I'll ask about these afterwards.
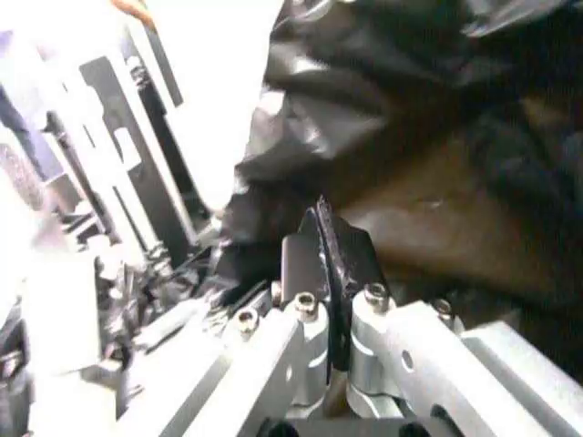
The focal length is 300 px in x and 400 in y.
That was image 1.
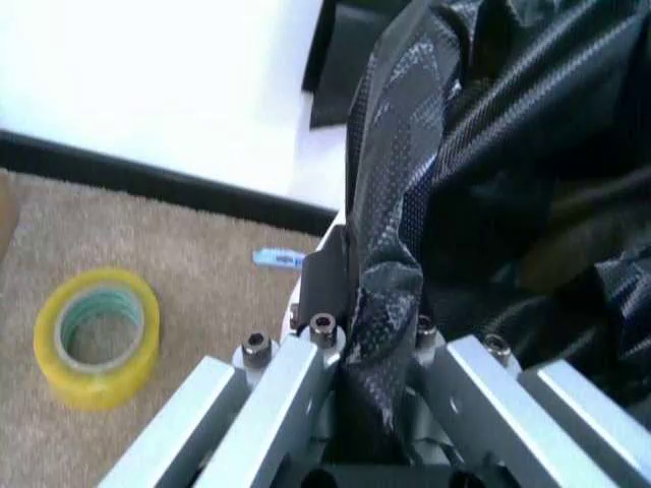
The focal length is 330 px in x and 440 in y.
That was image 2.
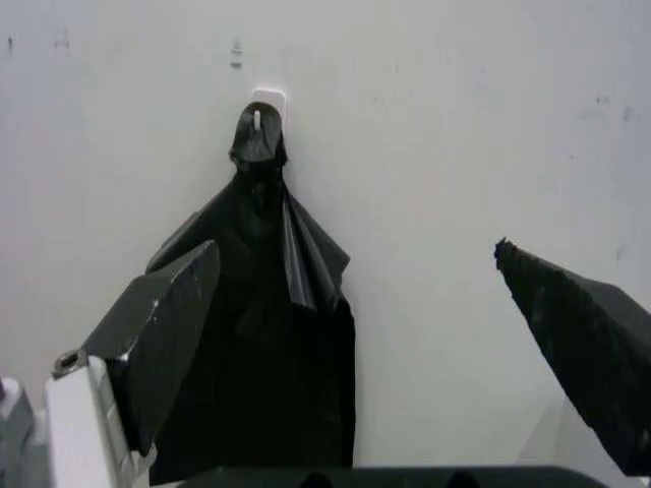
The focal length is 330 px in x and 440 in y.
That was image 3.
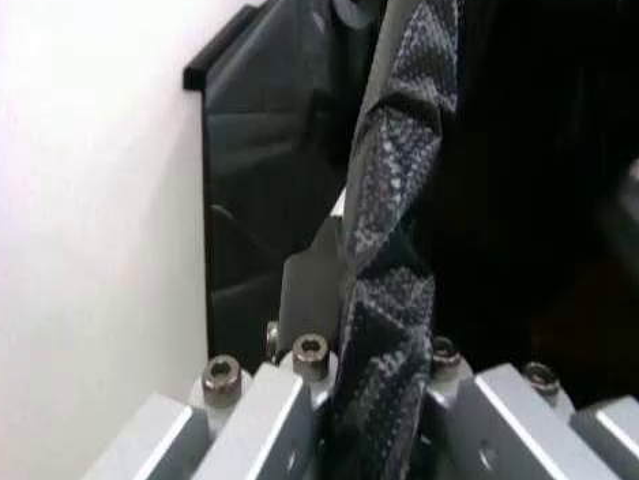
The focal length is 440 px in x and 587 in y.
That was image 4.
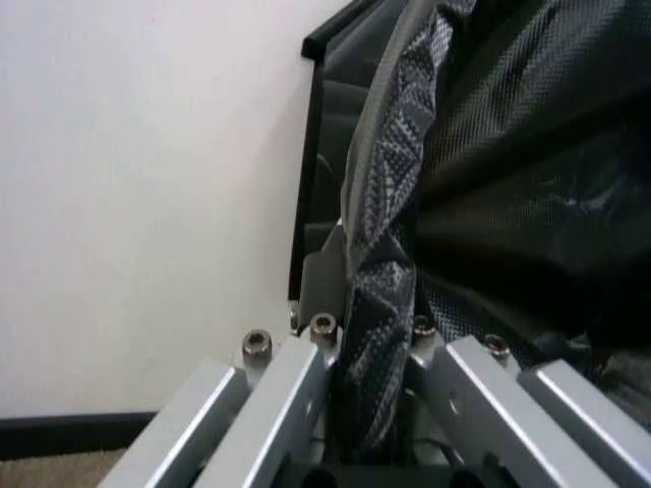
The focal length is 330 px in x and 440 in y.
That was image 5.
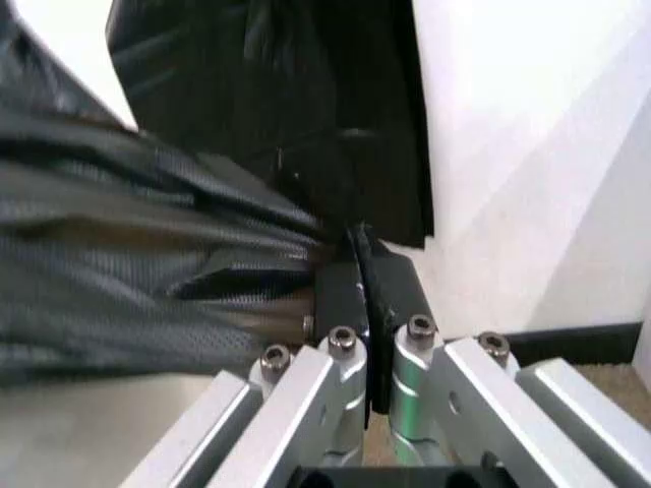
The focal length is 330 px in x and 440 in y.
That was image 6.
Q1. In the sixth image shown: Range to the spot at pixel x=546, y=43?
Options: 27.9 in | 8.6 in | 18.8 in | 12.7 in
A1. 12.7 in

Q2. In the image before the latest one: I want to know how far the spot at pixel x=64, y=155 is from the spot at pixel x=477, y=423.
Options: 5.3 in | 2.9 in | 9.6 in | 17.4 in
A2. 17.4 in

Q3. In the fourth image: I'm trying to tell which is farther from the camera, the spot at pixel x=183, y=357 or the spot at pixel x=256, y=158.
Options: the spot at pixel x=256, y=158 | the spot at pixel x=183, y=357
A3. the spot at pixel x=183, y=357

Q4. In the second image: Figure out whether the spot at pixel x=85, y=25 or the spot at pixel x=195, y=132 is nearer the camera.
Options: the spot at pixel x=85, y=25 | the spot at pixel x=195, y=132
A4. the spot at pixel x=85, y=25

